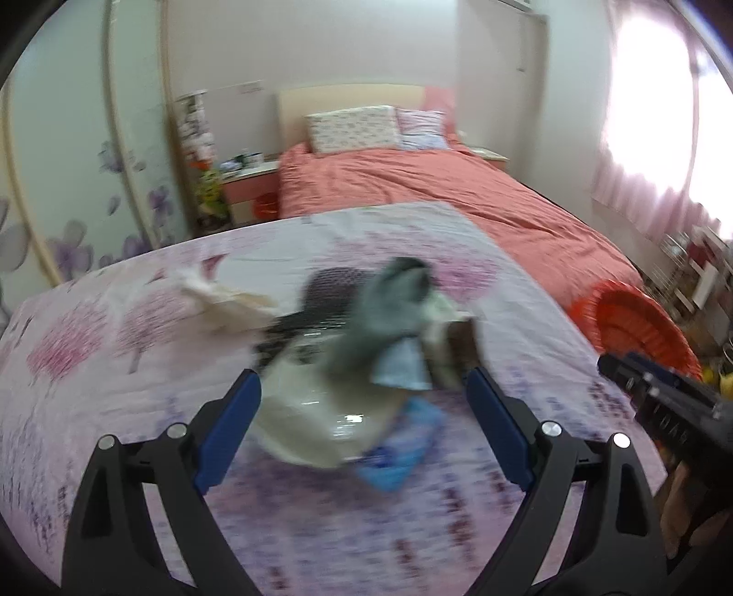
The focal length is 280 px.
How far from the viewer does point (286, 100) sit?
5.431 feet

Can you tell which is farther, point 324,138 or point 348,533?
point 324,138

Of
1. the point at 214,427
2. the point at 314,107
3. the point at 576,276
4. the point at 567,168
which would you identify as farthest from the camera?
the point at 567,168

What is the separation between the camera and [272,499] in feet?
0.502

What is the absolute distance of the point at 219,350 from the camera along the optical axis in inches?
9.97

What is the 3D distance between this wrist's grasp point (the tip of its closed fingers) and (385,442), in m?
0.073

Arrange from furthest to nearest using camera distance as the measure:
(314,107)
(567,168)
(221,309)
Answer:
(567,168) → (314,107) → (221,309)

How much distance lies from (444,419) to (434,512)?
0.250ft

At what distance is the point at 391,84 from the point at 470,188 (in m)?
1.259

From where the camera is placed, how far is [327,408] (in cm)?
16.6

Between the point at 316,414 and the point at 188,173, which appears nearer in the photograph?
the point at 316,414

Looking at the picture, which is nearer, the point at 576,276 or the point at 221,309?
the point at 221,309

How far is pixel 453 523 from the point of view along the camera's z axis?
0.456 ft

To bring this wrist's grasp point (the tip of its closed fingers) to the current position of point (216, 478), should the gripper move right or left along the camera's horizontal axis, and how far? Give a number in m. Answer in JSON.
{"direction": "left", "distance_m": 0.045}

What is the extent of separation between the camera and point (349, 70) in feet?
5.478

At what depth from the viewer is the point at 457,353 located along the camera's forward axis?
0.206 m

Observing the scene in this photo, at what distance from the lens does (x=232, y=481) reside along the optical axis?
0.159 m

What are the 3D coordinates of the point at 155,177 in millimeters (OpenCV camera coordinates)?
(-1375, -797, 1339)

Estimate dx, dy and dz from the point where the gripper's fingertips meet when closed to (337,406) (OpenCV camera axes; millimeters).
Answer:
(-18, 33, 39)

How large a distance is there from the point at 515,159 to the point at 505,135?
33.3 centimetres

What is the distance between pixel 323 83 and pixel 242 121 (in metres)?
0.692

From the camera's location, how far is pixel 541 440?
6.4 cm

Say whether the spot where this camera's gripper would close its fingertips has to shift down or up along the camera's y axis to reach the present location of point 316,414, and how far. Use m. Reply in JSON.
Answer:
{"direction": "down", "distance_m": 0.036}

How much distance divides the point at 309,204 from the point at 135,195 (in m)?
1.055

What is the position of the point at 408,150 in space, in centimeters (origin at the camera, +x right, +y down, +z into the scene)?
(32.1, -111.1, 187.9)

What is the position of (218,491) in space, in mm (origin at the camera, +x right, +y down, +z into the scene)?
(-109, 142, 151)

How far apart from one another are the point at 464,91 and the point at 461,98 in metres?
0.090
